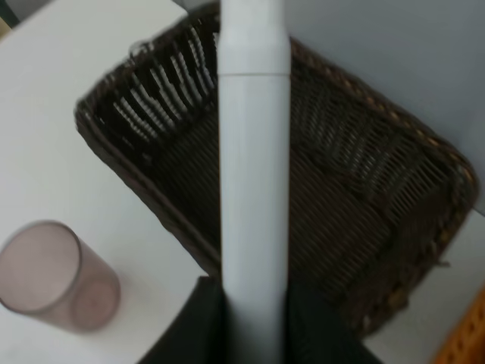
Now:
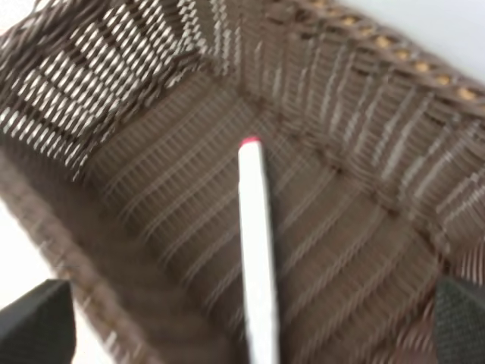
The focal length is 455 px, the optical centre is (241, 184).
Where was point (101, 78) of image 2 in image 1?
[164, 103]
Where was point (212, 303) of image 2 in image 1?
hidden
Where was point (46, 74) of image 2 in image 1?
[132, 100]
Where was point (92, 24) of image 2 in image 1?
[163, 68]
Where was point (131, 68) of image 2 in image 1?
[183, 97]
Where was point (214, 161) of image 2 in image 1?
hidden
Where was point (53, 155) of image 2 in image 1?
[130, 154]
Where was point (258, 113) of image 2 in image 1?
hidden
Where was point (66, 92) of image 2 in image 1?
[142, 112]
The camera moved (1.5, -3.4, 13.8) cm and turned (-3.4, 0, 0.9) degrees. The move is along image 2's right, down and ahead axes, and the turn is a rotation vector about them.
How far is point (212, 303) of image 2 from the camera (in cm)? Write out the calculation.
Same point in image 1: hidden, so can't triangulate
Estimated depth ≈ 27.6 cm
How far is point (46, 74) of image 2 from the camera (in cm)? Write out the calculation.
Same point in image 1: (132, 100)
Lens distortion: small
With the camera's turn undone = (132, 100) rotated by (3.4, 0, -0.9) degrees = (129, 73)
Disparity in x = 129 - 46 = 83 px
Pixels from centre = 129 - 241 = -112 px
Depth = (focal length × move right - pixels from centre × move ahead) / disparity = (455 × 1.5 - (-112) × 13.8) / 83 = (682.5 - (-1545.6)) / 83 = 2228.1 / 83 = 26.8 cm
